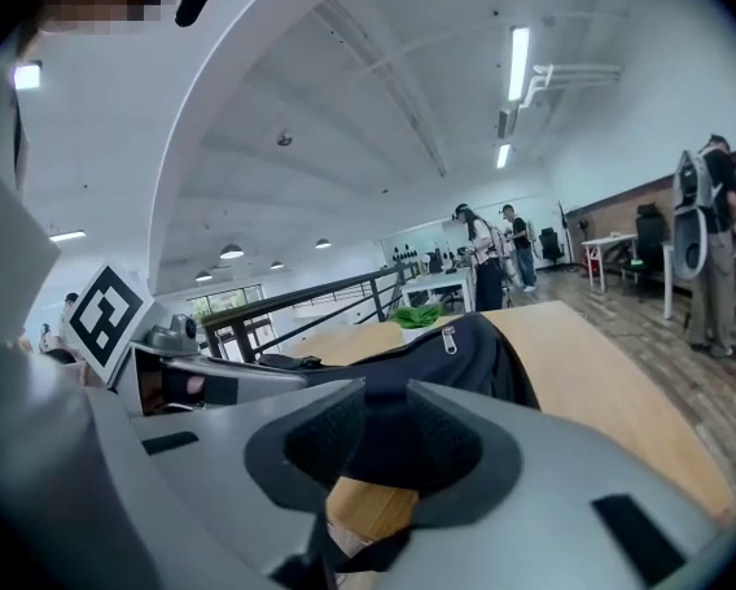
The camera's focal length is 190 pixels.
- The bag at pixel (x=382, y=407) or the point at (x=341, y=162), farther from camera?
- the point at (x=341, y=162)
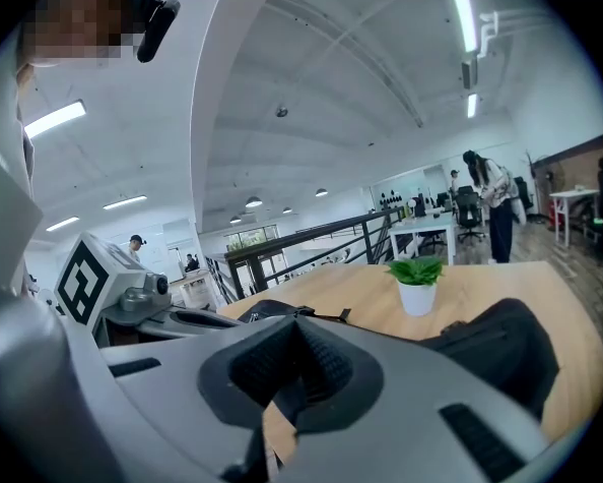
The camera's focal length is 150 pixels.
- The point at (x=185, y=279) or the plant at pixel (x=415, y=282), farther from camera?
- the point at (x=185, y=279)
